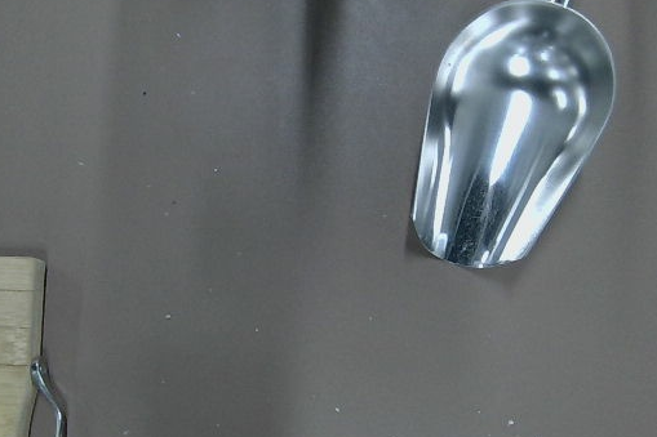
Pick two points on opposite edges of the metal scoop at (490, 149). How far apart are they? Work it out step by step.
True size ≈ 15.1 cm
Opposite edges: (432, 253), (570, 9)
Apparent size = sqrt((570 - 432)^2 + (253 - 9)^2) = 280 px
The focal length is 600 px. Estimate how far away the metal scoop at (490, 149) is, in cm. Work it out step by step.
Depth = focal length * true size / apparent size = 600 * 15.1 / 280 = 32.4 cm
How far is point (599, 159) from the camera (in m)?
0.366
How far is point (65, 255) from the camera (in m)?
0.377
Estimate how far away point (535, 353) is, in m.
0.360
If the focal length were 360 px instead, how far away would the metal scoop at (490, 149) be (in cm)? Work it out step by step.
Depth = focal length * true size / apparent size = 360 * 15.1 / 280 = 19.4 cm
